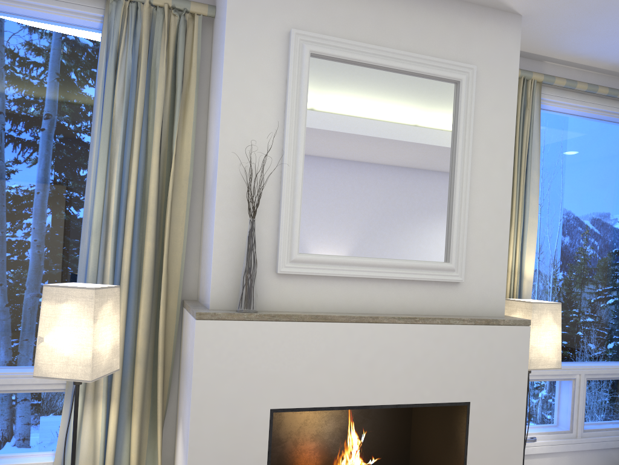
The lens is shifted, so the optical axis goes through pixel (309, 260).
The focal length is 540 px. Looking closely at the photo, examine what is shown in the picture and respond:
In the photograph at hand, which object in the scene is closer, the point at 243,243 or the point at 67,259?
the point at 243,243

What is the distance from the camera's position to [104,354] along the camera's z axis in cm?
188

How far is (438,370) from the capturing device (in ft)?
7.25

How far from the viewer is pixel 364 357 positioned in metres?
2.10

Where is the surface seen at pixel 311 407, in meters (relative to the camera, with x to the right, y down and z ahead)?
(0.01, 0.56, 2.04)

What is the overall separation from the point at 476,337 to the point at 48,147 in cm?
197

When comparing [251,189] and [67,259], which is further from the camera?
[67,259]

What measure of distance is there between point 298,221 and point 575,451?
2245 mm

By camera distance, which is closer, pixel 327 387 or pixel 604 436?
pixel 327 387

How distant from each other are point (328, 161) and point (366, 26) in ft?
1.91

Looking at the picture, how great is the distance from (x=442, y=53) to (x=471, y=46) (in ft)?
0.51

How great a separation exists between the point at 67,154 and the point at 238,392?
1240mm

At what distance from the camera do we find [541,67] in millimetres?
2941

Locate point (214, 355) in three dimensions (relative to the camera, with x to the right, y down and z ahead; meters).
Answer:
(-0.34, 0.33, 1.91)

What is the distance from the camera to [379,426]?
2639mm

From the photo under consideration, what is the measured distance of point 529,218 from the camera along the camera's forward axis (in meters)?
2.84

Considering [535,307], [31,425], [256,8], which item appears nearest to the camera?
[256,8]

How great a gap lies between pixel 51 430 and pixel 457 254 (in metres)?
1.86

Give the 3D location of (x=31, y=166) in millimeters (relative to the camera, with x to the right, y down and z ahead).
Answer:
(-1151, -393, 2217)

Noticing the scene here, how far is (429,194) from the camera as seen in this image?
228 cm

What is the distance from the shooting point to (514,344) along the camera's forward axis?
233cm

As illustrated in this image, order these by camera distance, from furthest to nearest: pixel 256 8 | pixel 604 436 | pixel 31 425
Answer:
pixel 604 436 > pixel 31 425 > pixel 256 8

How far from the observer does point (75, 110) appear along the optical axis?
227 cm
